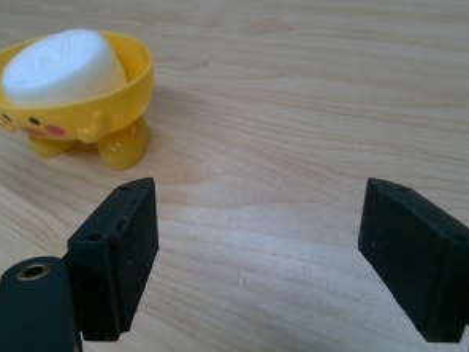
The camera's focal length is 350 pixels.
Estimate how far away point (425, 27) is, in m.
0.252
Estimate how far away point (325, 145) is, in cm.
19.8
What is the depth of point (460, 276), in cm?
7.1
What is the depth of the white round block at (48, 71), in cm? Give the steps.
True size ~ 6.1 cm
Edges: (2, 85), (113, 53)
Size in the image = sqrt((113 - 2)**2 + (85 - 53)**2) = 116 px
Depth = focal length * true size / size in the image = 350 * 6.1 / 116 = 18.4 cm
